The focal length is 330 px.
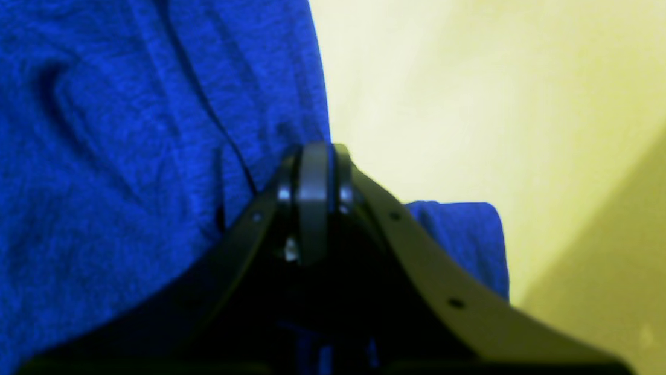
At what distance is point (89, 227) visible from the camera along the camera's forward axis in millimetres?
118

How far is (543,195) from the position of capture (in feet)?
0.416

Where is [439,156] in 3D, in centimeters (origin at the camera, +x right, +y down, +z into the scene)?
(4.0, -1.2, 12.4)

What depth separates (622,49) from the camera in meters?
0.125

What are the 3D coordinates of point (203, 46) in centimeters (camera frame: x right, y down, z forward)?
(-4.7, -5.1, 12.0)

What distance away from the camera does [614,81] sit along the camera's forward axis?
0.411 ft

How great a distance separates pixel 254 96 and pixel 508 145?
0.097 m

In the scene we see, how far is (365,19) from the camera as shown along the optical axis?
120 millimetres

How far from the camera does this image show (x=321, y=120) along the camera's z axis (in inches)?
4.69

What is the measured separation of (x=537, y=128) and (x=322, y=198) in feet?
0.297

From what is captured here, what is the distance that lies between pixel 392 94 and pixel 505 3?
2.19 inches

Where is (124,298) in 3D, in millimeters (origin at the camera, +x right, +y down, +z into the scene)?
(-73, 39, 118)

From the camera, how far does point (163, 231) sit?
11.8 centimetres

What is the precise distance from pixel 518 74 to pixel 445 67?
2.9 centimetres

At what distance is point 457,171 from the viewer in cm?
12.5

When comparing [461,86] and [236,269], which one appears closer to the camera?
[236,269]

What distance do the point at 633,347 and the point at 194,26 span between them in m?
0.215

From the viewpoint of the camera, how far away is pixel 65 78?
11.7 centimetres

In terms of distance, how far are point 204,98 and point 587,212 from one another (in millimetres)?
153

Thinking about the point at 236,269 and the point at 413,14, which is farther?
the point at 413,14
